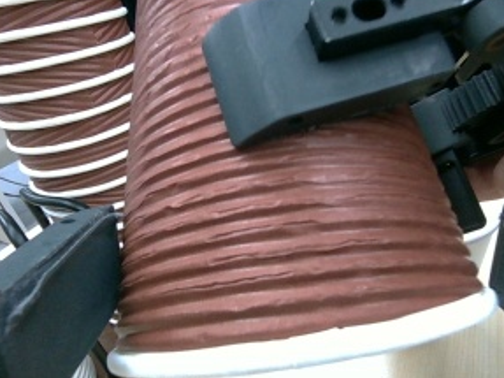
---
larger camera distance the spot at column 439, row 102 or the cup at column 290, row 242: spot at column 439, row 102
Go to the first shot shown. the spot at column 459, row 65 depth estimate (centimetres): 6.4
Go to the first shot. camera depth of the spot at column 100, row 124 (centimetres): 20.8
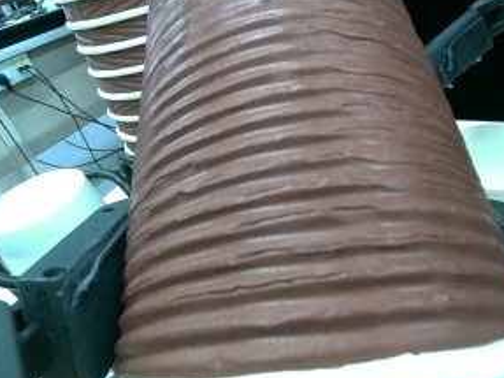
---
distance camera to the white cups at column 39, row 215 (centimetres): 18.8
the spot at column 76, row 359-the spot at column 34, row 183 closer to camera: spot at column 76, row 359
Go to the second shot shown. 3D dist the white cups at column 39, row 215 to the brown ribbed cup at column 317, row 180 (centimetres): 17.4
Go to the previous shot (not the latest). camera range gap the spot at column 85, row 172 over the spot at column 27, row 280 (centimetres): 14.6
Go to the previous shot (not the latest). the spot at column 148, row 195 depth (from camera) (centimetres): 7.7
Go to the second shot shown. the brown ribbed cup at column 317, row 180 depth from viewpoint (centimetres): 5.4
